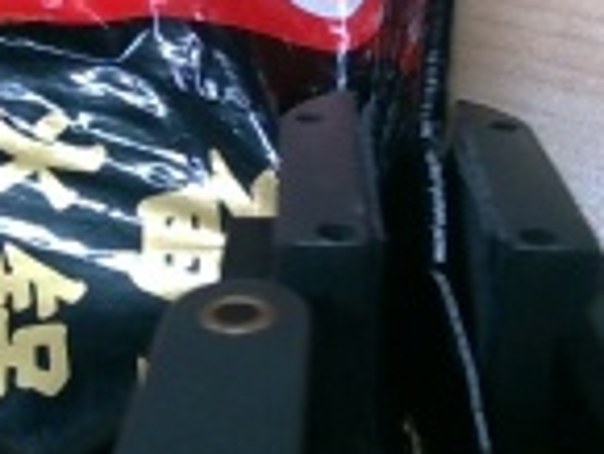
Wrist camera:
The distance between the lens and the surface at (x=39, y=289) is 10 cm.
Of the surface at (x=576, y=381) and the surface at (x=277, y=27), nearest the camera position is the surface at (x=576, y=381).
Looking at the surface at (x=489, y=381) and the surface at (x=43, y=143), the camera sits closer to the surface at (x=489, y=381).
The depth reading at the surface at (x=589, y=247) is 7 cm.
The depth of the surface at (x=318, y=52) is 11 cm.
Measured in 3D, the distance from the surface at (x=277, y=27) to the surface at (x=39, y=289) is 4 cm.
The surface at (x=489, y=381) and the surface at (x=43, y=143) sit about 6 cm from each other.
